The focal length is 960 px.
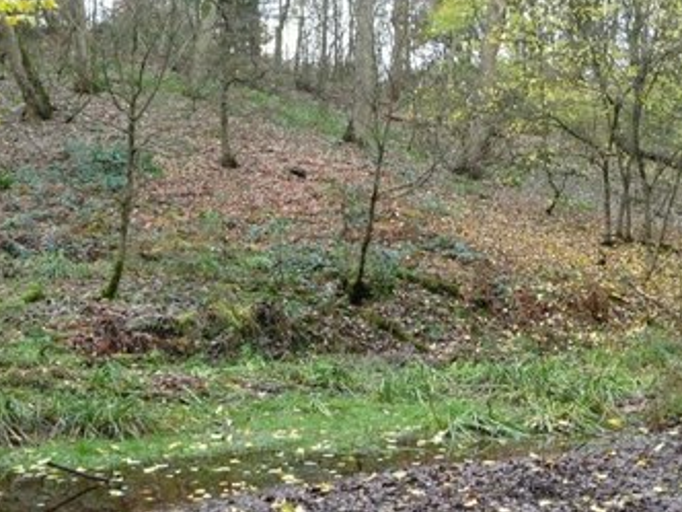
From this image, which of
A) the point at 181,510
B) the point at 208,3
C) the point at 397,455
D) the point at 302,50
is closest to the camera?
the point at 181,510

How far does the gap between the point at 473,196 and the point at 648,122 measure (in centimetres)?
450

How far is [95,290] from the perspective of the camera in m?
14.0

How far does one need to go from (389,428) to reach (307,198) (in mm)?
9406

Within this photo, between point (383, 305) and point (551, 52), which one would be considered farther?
point (551, 52)

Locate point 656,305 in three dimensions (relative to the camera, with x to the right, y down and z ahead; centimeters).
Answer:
(570, 88, 1696)

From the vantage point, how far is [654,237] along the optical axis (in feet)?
70.0

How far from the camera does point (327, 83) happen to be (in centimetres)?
3513

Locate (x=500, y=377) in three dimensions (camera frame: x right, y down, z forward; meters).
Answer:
(2.02, 1.54, 11.99)

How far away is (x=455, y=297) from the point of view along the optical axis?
15594 mm

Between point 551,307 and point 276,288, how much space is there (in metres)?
4.74

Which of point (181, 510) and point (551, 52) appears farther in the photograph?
point (551, 52)

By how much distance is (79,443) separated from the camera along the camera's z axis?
9.44m

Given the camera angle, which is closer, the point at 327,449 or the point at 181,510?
the point at 181,510

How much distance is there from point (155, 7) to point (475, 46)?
278 inches

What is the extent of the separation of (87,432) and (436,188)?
44.4 feet

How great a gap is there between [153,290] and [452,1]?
15556 millimetres

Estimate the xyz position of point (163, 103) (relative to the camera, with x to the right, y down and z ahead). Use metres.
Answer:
(-4.53, -3.88, 25.41)

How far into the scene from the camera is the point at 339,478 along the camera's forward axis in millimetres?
8364

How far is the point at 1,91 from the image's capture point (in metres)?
24.2

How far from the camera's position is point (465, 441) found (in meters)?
9.71

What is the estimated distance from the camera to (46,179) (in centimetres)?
1882

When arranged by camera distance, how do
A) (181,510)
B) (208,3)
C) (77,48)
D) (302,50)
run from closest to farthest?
(181,510)
(208,3)
(77,48)
(302,50)
